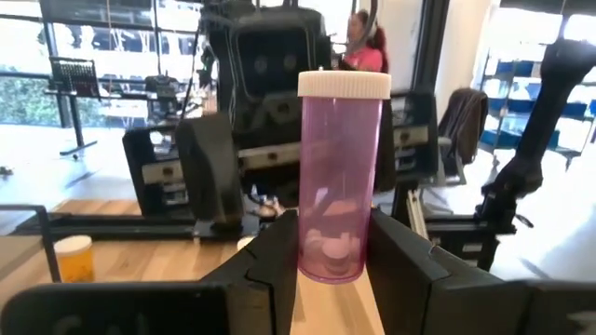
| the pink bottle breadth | 2.1cm |
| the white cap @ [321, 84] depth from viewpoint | 8.0cm |
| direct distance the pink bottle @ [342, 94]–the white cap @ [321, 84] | 0.6cm |
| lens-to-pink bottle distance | 7.9cm |
